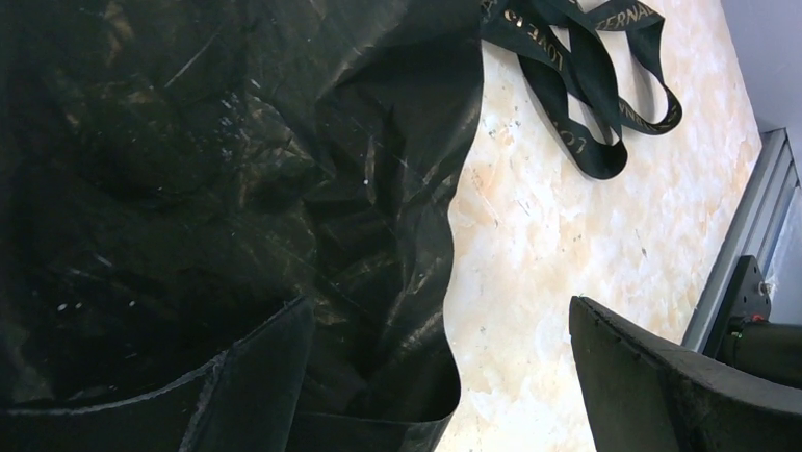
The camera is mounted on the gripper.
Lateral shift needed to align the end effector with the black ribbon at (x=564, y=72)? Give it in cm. 7.1 to the right
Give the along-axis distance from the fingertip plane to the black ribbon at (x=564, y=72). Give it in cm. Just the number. 15.9
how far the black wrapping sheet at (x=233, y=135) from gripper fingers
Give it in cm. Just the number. 8.2
